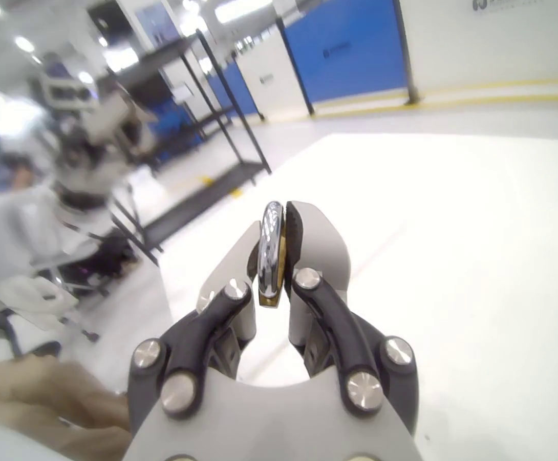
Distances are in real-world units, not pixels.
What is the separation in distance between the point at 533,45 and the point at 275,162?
7.073 ft

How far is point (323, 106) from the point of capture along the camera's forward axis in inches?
126.62

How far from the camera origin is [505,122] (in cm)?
137.9

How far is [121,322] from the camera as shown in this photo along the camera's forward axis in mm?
1661

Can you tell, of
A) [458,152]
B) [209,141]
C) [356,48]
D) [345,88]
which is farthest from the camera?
[209,141]

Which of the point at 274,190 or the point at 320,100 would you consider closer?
the point at 274,190

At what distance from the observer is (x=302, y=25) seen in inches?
103.41

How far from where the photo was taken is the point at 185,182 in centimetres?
329.0

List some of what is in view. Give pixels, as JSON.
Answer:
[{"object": "lock", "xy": [270, 257]}]

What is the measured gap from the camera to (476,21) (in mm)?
1494

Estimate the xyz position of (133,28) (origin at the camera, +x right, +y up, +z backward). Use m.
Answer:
(-2.180, 3.023, -3.454)

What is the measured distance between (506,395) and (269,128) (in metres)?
3.995

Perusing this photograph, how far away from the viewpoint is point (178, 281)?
480mm

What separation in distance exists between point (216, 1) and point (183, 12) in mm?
614

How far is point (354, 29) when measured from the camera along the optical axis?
2.238m

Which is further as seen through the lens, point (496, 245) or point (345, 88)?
point (345, 88)

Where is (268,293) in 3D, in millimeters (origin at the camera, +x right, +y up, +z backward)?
(-4, -25, -100)

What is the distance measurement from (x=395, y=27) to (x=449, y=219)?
8.144ft
